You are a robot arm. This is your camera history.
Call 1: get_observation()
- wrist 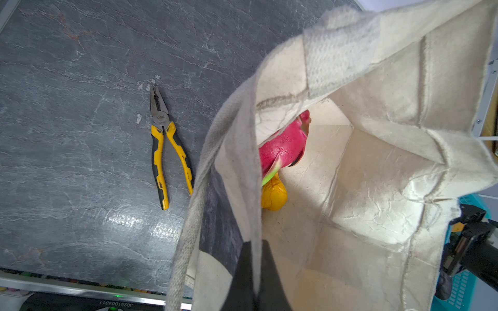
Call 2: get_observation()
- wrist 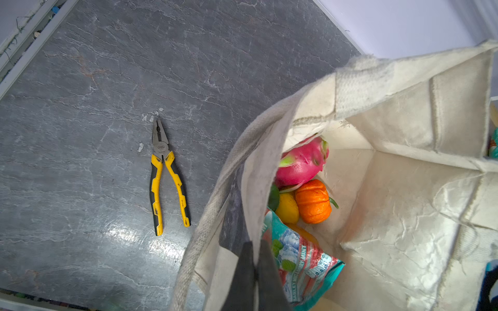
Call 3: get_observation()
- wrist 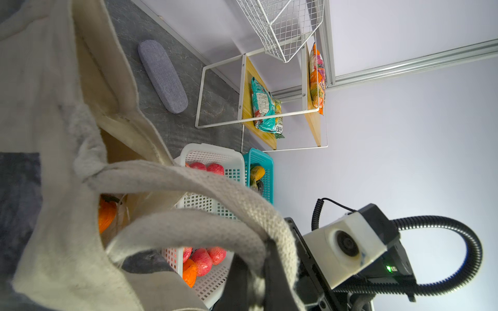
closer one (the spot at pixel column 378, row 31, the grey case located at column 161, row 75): grey case located at column 161, row 75
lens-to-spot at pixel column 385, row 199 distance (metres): 0.651
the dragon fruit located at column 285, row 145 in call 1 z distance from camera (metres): 0.240
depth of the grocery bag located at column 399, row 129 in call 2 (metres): 0.180
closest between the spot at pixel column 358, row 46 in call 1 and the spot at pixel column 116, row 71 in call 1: spot at pixel column 358, row 46 in call 1
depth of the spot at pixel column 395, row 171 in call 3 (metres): 0.647
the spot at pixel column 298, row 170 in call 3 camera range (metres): 0.806
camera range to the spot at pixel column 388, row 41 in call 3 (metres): 0.546
